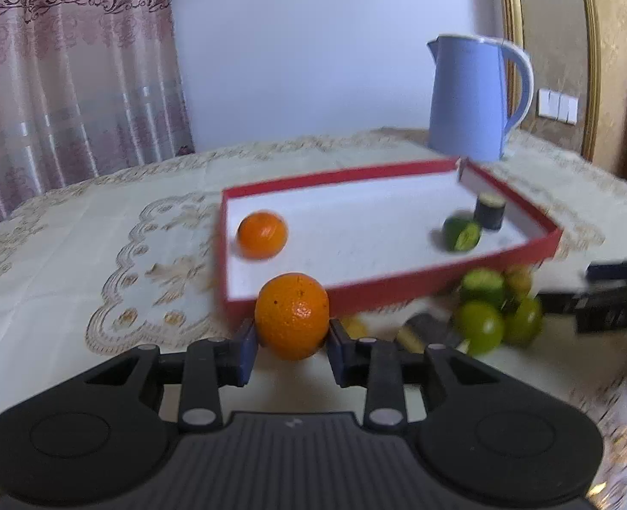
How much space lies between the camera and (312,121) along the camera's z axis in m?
1.13

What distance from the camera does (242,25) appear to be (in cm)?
93.5

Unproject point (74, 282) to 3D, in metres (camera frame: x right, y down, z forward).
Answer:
(-0.242, 0.030, 0.257)

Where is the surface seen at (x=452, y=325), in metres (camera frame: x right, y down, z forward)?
(0.084, 0.043, 0.178)

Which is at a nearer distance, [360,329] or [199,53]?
[360,329]

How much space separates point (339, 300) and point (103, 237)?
0.31 meters

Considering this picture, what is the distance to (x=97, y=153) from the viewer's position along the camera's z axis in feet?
2.54

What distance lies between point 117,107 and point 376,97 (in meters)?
0.92

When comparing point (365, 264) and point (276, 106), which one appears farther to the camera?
point (276, 106)

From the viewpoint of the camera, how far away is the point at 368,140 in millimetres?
599

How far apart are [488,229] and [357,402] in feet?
0.77

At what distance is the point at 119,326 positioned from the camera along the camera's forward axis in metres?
0.21

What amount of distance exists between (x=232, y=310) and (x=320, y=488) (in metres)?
0.16

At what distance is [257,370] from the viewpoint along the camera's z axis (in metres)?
0.18

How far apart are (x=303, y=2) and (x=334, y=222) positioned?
1.01m

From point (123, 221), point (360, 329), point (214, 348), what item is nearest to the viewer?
point (214, 348)

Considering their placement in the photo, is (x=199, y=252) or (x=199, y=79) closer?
(x=199, y=252)

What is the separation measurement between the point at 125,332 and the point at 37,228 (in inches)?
13.91

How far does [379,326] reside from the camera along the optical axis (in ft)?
0.69

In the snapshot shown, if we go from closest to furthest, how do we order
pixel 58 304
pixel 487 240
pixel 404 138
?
1. pixel 58 304
2. pixel 487 240
3. pixel 404 138

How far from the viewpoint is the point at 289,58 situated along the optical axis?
1.00m

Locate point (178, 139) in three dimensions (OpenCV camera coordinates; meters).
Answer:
(-0.567, -0.491, 1.207)

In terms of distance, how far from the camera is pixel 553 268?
0.809ft
